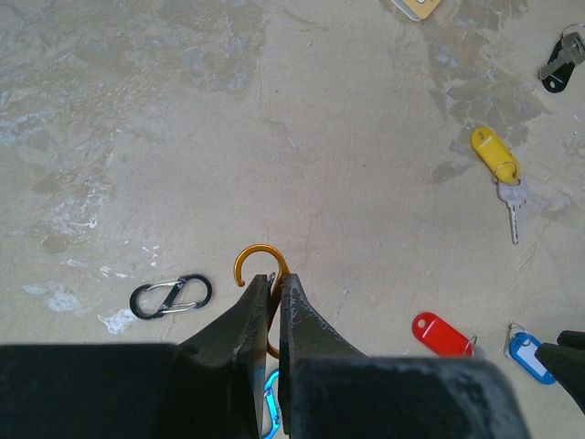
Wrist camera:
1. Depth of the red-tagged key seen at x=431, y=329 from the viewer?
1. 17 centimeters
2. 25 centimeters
2
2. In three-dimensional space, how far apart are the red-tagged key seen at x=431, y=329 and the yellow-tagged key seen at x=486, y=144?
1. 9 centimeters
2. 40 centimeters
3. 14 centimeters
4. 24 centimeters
3
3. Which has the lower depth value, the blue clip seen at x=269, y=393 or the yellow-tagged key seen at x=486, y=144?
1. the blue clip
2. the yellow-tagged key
1
